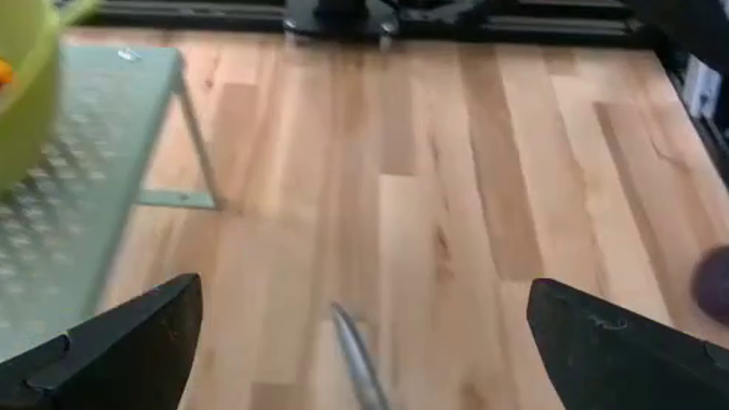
Operator: Along the direction of approach, how far does the slim dark-handled knife located at column 368, row 391 lie ahead of the tips?
[A] 17 cm [B] 37 cm [C] 8 cm
Robot: [A]
Operator: In the image from the wrist camera, what shift lines the gripper up on the slim dark-handled knife located at column 368, row 391?
[A] 2 cm to the right, 16 cm up [B] 2 cm to the left, 16 cm down [C] 2 cm to the right, 16 cm down [D] 2 cm to the left, 16 cm up
Robot: [C]
